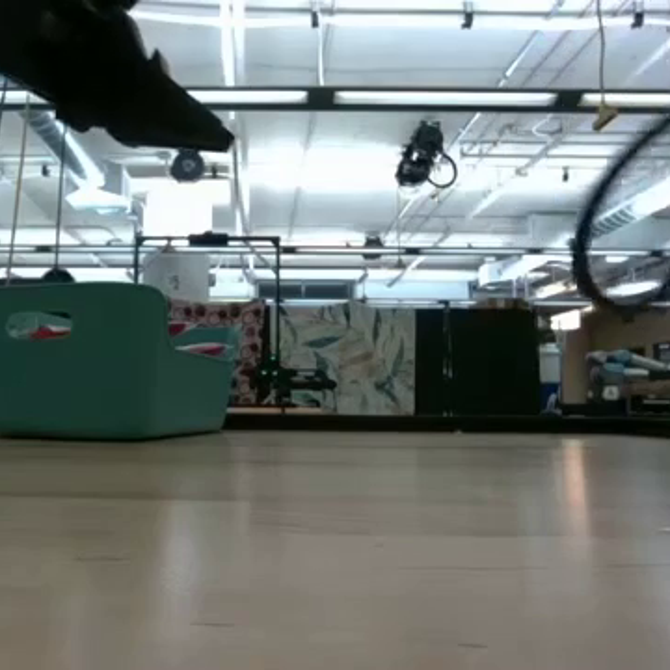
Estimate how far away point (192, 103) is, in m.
0.324
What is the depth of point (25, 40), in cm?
26.0
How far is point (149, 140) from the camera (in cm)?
37.0
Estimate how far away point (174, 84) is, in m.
0.320
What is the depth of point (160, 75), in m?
0.318
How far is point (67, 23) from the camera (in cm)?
32.4
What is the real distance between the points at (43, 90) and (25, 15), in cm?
3.4
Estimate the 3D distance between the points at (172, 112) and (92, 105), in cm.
4.1
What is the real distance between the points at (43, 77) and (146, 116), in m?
0.063
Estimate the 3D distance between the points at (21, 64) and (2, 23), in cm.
1.9
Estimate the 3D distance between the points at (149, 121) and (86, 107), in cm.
3.3
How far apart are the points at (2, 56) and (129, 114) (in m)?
0.073
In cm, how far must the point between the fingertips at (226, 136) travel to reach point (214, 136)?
1.8
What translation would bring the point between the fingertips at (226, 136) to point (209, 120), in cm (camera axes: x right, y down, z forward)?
-0.8, -0.3, -1.9
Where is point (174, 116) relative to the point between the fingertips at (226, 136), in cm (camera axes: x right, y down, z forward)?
-2.7, -0.4, -2.2
